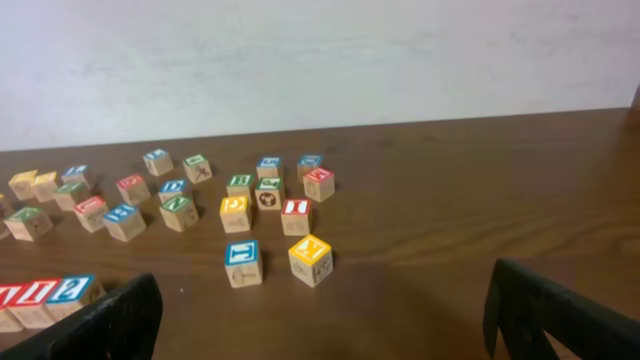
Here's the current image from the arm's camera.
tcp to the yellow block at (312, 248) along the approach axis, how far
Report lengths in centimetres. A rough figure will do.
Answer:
18cm
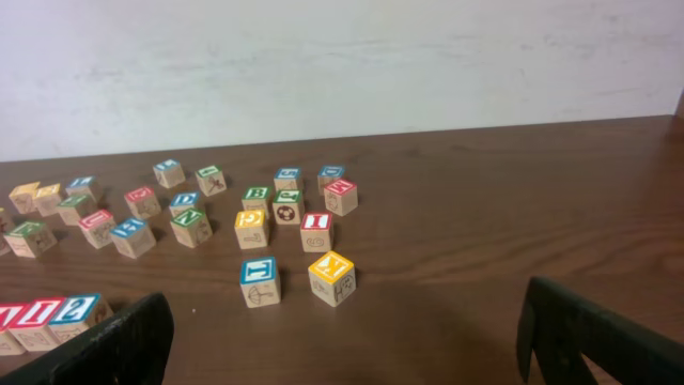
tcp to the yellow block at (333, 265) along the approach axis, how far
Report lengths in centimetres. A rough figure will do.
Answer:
18cm
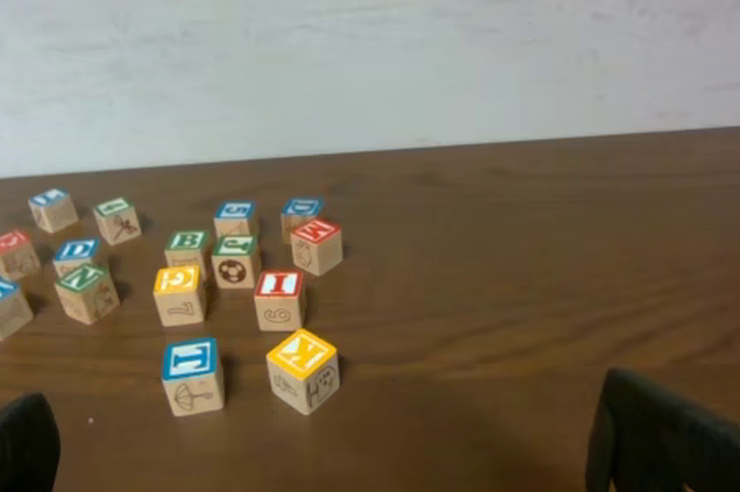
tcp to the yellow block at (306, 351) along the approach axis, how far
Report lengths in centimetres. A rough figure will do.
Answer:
18cm
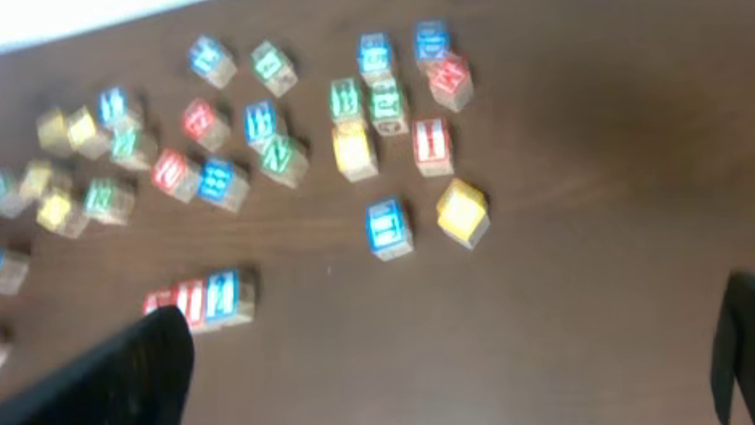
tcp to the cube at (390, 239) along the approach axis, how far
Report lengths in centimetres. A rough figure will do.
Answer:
29cm
